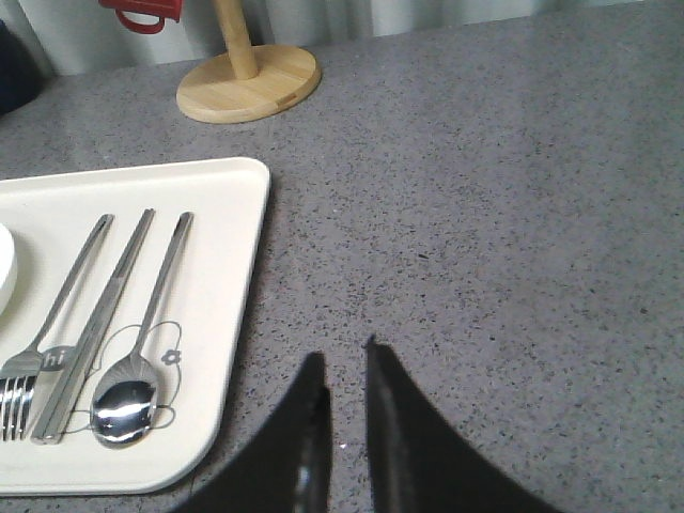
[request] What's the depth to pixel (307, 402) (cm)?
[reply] Its depth is about 8.9 cm.
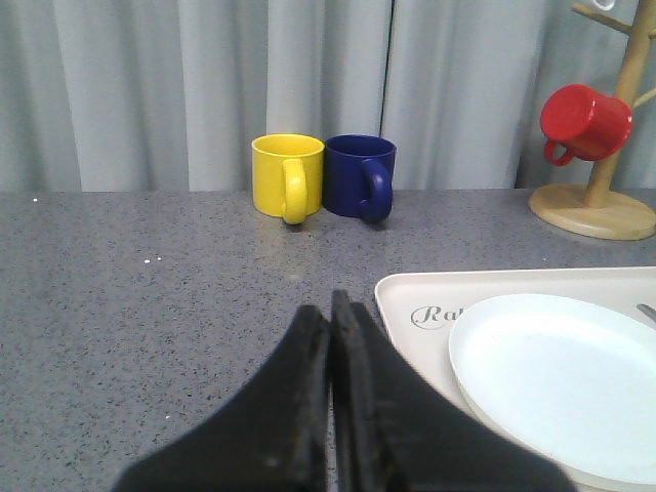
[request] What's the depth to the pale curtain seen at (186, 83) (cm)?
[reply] Its depth is about 61.7 cm.
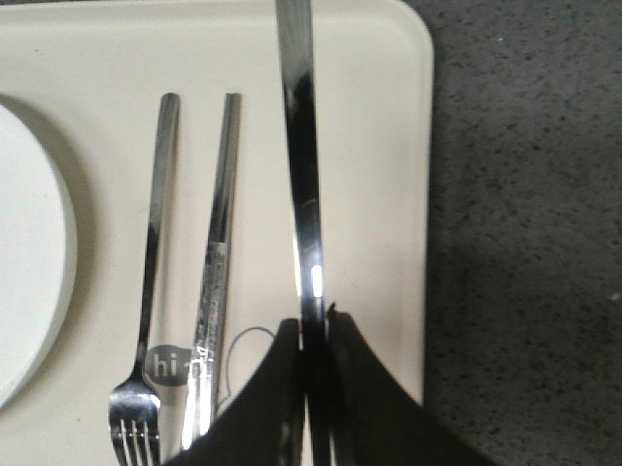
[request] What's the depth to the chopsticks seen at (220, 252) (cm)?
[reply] Its depth is about 22.8 cm.
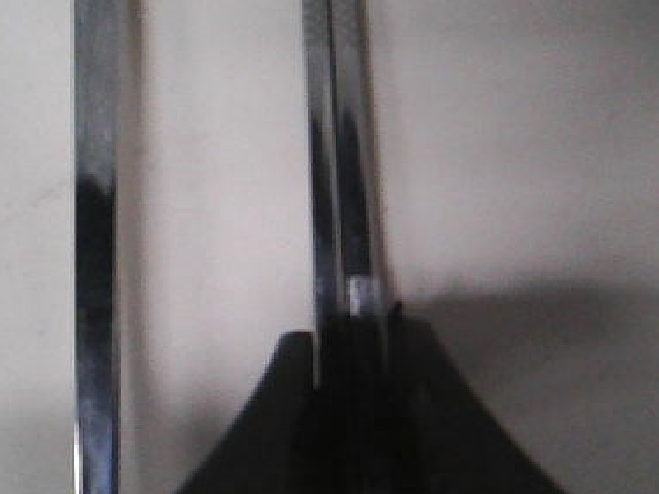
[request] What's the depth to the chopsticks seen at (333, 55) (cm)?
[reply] Its depth is about 13.3 cm.
